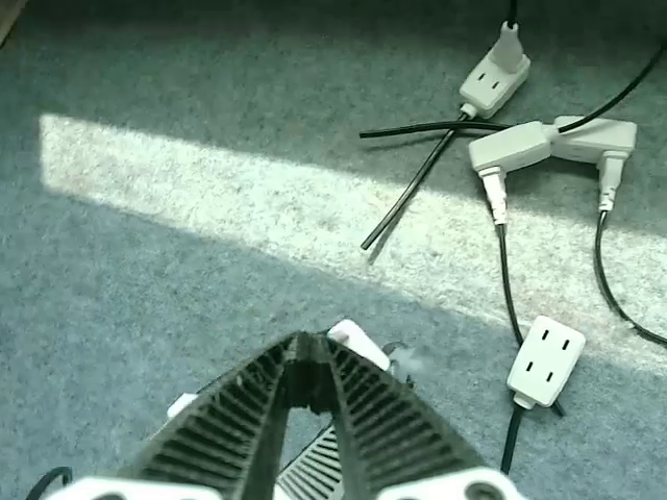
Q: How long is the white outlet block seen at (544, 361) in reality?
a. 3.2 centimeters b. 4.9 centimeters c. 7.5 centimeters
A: b
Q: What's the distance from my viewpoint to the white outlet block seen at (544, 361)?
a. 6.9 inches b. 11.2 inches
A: b
